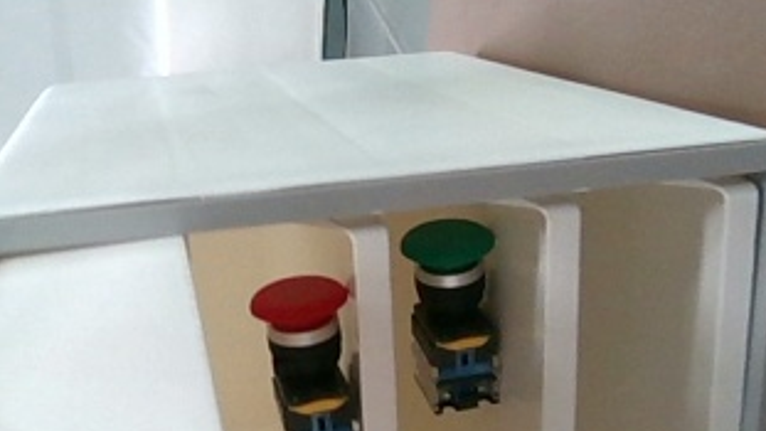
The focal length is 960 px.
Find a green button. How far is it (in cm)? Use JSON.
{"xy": [444, 247], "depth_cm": 39.4}
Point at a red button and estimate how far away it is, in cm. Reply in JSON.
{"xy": [306, 301], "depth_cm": 36.9}
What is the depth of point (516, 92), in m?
0.440
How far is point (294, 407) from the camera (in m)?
0.367
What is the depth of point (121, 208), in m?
0.288
